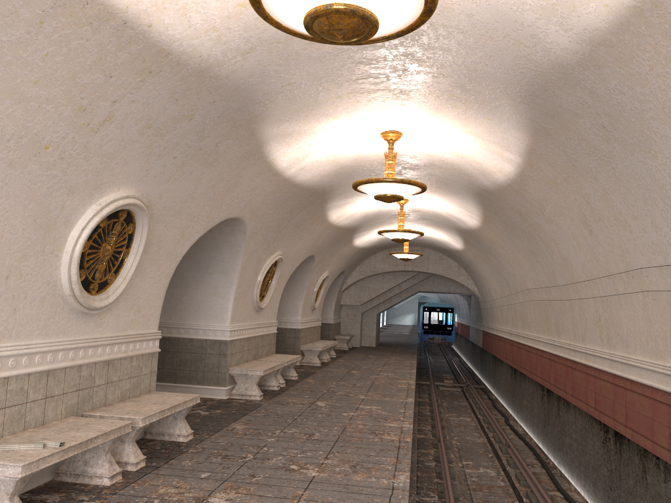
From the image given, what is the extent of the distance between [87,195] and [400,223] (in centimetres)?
832

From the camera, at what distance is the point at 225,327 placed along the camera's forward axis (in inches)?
387

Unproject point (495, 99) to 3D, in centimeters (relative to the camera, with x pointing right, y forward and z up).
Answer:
(161, 586, 154)

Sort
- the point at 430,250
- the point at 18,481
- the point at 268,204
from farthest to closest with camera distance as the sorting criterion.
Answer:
the point at 430,250, the point at 268,204, the point at 18,481

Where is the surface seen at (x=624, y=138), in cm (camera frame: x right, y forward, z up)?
(240, 482, 94)

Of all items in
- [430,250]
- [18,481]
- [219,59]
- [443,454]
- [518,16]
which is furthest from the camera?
[430,250]

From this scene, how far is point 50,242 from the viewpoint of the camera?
4.81 metres

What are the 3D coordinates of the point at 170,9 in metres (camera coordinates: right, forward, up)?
(-1.14, 4.03, 1.68)

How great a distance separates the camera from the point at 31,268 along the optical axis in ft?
15.4

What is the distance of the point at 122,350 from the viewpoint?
6304 millimetres

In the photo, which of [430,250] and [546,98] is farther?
[430,250]

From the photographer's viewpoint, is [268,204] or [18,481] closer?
[18,481]

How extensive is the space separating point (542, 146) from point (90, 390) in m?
5.32

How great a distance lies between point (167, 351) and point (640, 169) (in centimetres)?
780

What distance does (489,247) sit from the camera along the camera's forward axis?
1373 centimetres

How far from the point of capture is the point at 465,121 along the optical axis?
685 centimetres

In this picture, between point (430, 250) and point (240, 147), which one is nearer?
point (240, 147)

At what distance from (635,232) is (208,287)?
666cm

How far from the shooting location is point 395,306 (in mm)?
58767

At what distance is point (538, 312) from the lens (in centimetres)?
1156

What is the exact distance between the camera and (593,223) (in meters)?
6.73

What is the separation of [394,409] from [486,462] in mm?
2723

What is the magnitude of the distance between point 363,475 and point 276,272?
6.66 m
